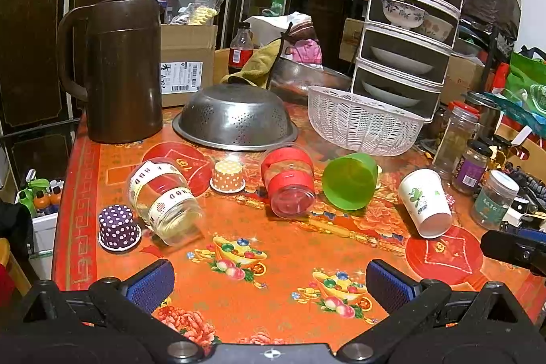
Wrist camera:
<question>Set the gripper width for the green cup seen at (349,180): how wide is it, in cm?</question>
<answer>7.3cm</answer>
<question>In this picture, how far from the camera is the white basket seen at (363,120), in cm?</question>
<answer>46.3cm</answer>
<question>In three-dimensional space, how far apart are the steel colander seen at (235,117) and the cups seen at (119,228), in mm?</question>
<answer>299mm</answer>
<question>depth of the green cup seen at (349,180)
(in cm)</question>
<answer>37.7cm</answer>
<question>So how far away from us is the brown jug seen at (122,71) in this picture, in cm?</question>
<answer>42.1cm</answer>
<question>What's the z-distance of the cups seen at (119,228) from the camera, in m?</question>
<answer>0.270m</answer>
